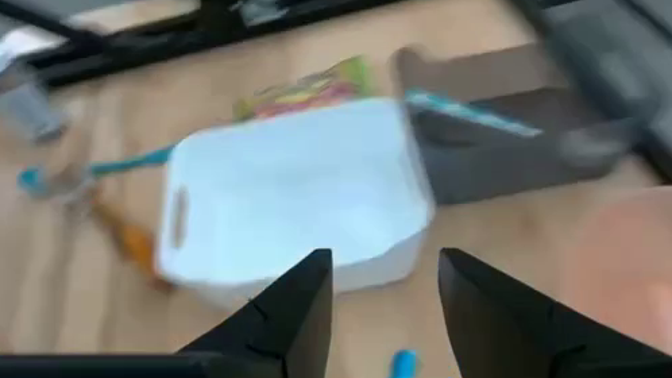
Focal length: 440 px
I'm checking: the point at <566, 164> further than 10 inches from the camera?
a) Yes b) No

a

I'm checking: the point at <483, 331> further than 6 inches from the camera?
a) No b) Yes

a

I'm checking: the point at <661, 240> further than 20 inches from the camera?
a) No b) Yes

a

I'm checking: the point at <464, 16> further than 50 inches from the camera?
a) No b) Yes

a

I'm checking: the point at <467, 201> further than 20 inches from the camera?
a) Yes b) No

b

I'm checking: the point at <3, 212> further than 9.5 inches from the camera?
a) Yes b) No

a

